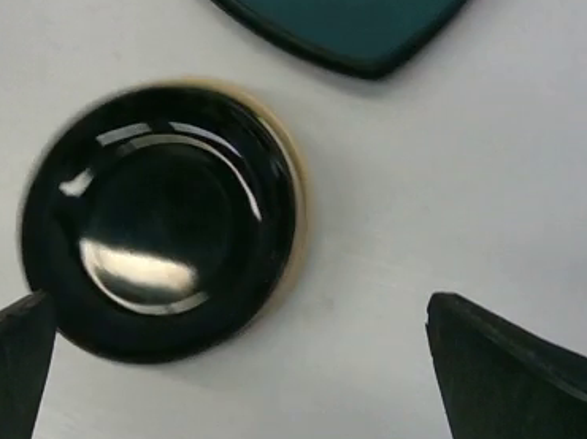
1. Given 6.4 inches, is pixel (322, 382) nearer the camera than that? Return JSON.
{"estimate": false}
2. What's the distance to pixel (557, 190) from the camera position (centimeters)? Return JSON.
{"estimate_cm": 35.6}
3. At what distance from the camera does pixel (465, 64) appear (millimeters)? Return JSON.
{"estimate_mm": 373}
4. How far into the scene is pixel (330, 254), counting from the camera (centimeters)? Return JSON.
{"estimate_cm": 35.8}
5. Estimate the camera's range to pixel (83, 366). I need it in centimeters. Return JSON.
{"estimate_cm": 35.5}
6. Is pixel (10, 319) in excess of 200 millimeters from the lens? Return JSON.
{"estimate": false}
